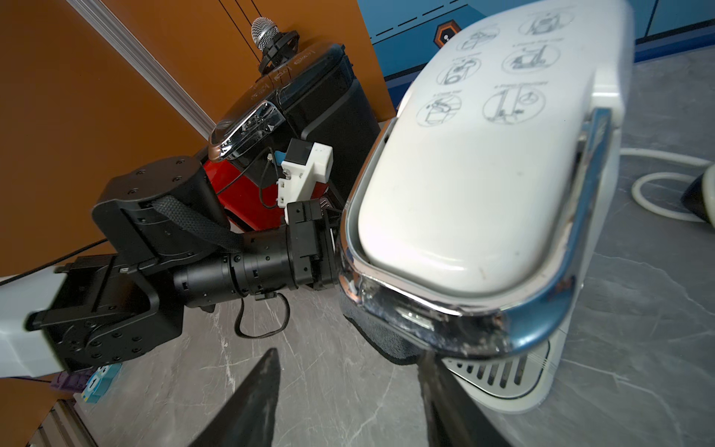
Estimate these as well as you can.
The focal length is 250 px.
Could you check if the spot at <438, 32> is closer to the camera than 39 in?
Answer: Yes
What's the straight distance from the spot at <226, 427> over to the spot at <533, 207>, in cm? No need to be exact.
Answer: 11 cm
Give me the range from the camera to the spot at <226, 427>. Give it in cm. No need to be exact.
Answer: 6 cm
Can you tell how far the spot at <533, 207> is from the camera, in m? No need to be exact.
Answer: 0.09 m
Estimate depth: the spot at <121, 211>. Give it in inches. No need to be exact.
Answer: 7 in
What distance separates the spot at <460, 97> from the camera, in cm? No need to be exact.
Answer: 13 cm
